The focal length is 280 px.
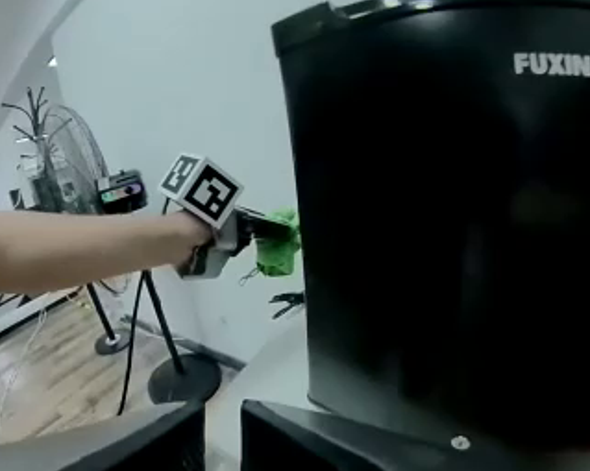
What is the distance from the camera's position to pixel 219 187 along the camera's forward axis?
0.329m

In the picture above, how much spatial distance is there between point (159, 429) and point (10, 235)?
278mm

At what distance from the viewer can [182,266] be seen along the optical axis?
0.360m

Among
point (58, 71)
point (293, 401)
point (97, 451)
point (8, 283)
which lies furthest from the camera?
point (58, 71)

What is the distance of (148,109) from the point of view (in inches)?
41.35

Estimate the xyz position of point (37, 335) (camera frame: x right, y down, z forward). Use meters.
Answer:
(-2.095, 0.798, 1.605)

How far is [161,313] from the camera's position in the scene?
1156 mm

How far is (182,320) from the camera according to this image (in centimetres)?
146.4

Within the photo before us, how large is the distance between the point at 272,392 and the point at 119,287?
1.795 meters

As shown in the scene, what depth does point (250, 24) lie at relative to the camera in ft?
2.570

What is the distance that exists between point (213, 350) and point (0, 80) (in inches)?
120.75

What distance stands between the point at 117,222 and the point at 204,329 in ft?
4.154

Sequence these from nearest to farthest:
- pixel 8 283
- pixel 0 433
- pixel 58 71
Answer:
1. pixel 8 283
2. pixel 0 433
3. pixel 58 71

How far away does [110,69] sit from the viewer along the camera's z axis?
1.054 m

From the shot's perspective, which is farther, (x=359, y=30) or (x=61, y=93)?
(x=61, y=93)

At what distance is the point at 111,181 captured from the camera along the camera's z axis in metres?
0.863

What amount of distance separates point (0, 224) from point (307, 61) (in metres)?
0.330

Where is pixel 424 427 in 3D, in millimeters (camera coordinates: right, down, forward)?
(161, 213, 279)

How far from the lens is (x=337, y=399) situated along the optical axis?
1.119ft

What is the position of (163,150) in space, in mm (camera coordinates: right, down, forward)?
(-539, -377, 1092)

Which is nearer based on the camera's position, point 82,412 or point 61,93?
point 82,412

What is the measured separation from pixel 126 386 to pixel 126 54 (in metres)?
1.700
